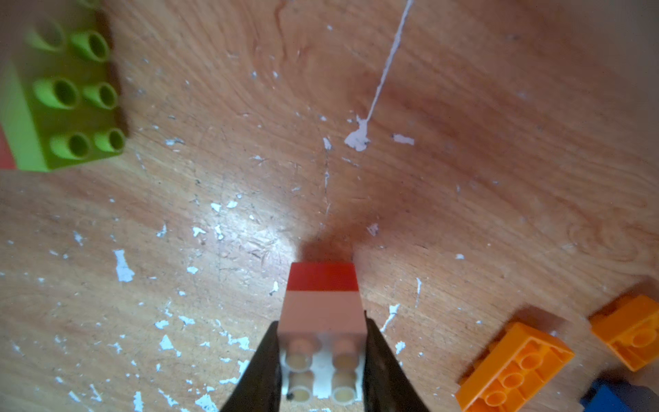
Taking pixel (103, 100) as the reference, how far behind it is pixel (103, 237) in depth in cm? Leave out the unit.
2.7
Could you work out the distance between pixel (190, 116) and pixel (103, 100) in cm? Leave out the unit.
3.2
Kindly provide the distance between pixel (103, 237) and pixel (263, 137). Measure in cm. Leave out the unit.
10.0
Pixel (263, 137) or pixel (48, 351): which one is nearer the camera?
pixel (263, 137)
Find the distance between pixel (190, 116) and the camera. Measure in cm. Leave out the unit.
10.3
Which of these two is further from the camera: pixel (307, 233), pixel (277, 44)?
pixel (307, 233)
